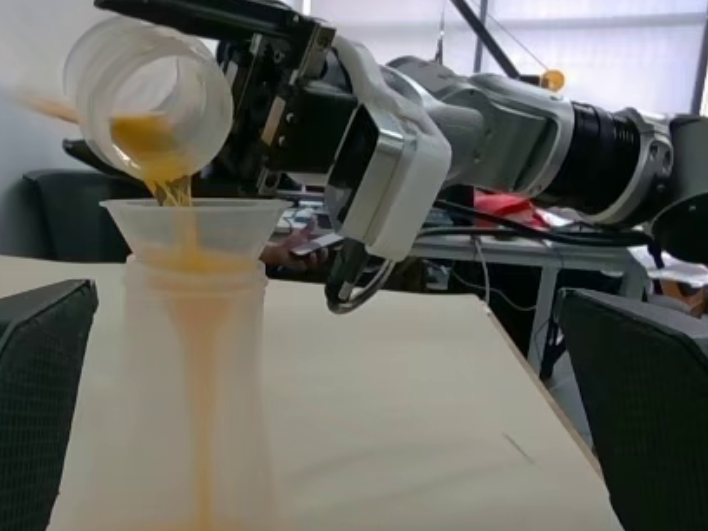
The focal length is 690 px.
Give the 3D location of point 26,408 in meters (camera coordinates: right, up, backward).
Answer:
(-0.035, -0.016, -0.070)

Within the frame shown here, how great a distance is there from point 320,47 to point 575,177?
174 mm

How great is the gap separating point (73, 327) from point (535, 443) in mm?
406

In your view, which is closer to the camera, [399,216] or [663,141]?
[399,216]

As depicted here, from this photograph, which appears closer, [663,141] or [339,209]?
[339,209]

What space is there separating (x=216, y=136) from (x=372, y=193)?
0.06 metres

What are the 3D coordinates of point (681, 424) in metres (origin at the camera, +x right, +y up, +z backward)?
(0.034, -0.017, -0.076)

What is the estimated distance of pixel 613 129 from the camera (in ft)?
1.18

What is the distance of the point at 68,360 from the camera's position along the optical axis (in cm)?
8.4

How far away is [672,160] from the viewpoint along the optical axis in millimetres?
372

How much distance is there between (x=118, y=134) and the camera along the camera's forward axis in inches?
8.06

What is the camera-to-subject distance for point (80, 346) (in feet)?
0.30

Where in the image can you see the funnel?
[191, 221]

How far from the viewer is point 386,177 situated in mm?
227

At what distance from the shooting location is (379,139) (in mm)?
222

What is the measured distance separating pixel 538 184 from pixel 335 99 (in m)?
0.15

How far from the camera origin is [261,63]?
0.773ft

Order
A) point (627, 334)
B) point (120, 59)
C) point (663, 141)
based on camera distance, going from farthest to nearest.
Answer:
point (663, 141) → point (120, 59) → point (627, 334)
